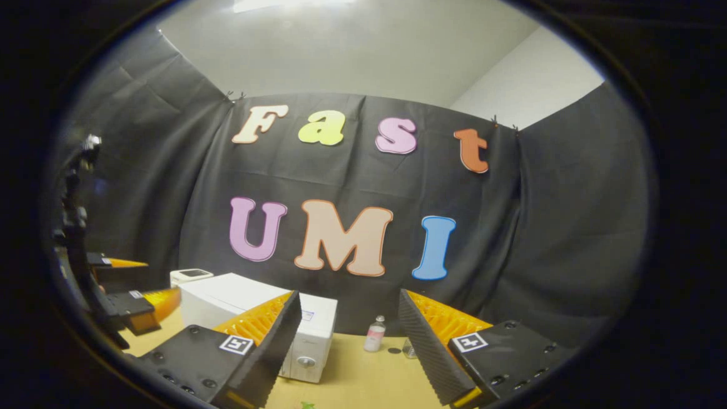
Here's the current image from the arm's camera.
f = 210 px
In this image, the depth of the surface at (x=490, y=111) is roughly 130.6 cm.
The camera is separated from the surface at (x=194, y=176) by 84.7 cm.
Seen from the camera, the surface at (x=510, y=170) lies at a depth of 84.8 cm.
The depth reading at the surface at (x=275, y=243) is 78.7 cm.
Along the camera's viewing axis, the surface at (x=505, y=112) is 112.2 cm out.
